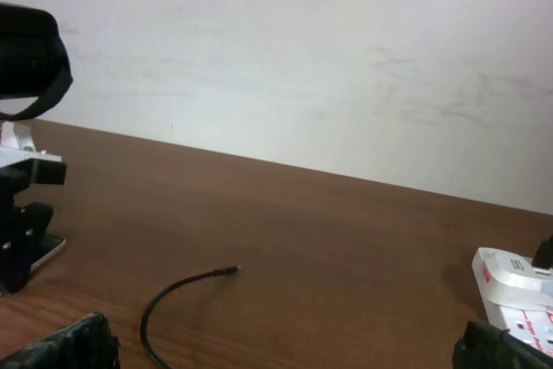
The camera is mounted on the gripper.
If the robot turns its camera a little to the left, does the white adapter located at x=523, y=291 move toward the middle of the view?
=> No
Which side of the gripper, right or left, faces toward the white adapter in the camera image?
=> Right
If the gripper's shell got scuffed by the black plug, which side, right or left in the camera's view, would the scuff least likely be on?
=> Left
